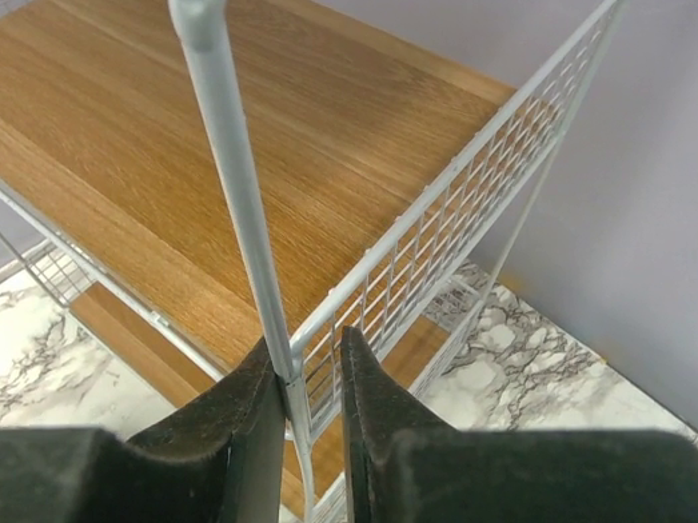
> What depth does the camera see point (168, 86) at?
~10.2 in
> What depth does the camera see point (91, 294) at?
~18.4 in
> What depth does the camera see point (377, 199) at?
~8.6 in
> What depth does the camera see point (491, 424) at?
~16.5 in
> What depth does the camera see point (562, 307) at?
~18.9 in
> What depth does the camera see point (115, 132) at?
~9.5 in
